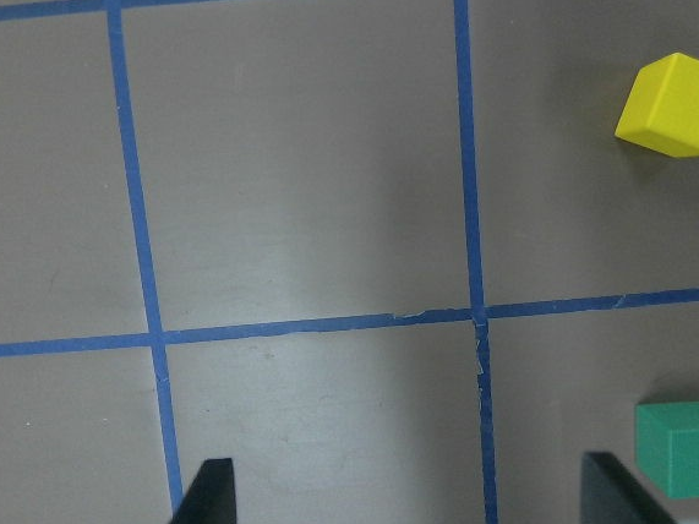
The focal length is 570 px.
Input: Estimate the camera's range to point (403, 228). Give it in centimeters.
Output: 40.4 cm.
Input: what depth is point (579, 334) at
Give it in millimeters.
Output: 410 mm.
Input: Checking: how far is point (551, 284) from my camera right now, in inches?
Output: 16.0 in.
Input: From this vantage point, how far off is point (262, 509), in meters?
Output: 0.433 m.
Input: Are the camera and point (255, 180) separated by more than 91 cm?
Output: No.
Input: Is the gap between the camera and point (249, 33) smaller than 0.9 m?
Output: Yes.
